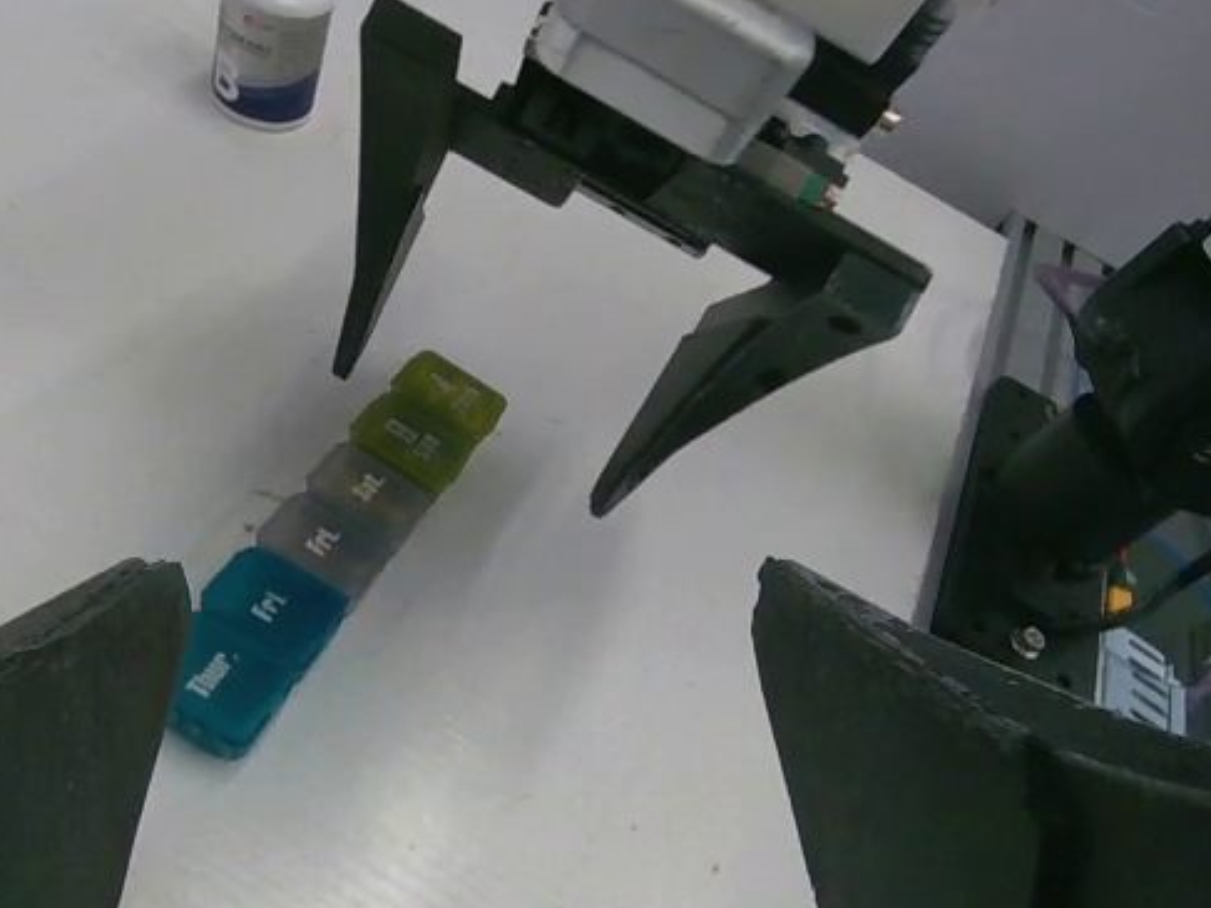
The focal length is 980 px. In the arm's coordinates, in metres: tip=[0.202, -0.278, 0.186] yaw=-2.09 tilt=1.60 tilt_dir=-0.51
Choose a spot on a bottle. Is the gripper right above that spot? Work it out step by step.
Bottle: pixel (269, 23)
Going straight down, the gripper lands at: (300, 905)
Gap right in the image ≈ -0.068 m
Gap up in the image ≈ 0.347 m
Image right, in the arm's axes = (cos(yaw), sin(yaw)) = (cos(-2.09), sin(-2.09)) = (-0.496, -0.868)
Image up, in the arm's axes = (-sin(yaw), cos(yaw)) = (0.868, -0.496)
Move = gap right · image right + gap up · image up = -0.068 · (-0.496, -0.868) + 0.347 · (0.868, -0.496) = (0.335, -0.113) m
Goal = tip + move = (0.202, -0.278) + (0.335, -0.113) = (0.537, -0.391) m
Length of the move = √(0.335² + (-0.113)²) = 0.354 m
Lined up (within 0.02 m)? 0.354 ≥ 0.02, so no
